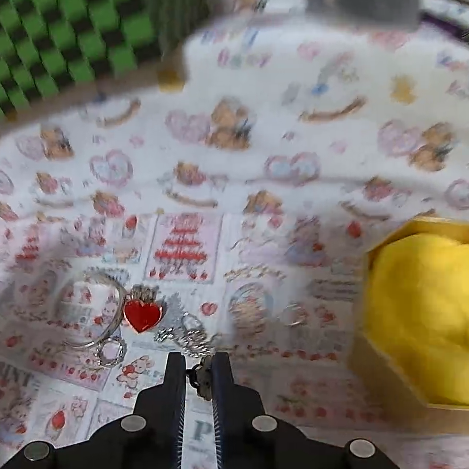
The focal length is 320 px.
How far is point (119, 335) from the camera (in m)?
0.211
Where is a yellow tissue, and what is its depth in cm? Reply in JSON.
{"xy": [445, 303], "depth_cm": 14.3}
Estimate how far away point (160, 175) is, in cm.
22.6
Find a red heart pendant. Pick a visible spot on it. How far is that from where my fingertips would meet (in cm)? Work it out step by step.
Where the fingertips would meet: at (200, 367), depth ≈ 12.9 cm
Red heart pendant: at (144, 315), depth ≈ 21.2 cm
Forward = object depth − fingertip depth = 21.2 − 12.9 = 8.3 cm
Right of the fingertips ≈ -3.7 cm
Down from the fingertips ≈ -1.2 cm
Distance = √(forward² + right² + down²) = √(8.3² + (-3.7)² + (-1.2)²) = 9.2 cm
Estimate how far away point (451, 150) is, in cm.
14.1
